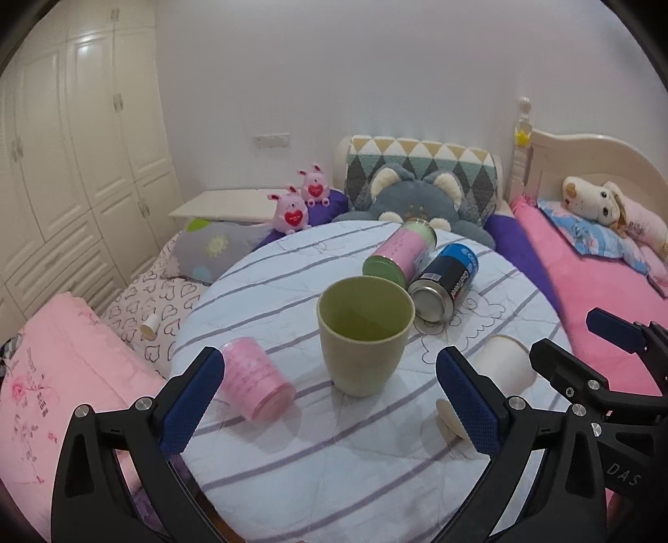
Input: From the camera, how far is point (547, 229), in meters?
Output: Approx. 0.745 meters.
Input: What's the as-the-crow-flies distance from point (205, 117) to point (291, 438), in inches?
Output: Approx. 70.4 inches.
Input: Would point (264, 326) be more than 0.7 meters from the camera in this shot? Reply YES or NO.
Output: NO.
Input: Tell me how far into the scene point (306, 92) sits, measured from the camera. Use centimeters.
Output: Approx. 106.6 centimeters.
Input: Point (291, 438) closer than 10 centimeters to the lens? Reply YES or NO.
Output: NO.
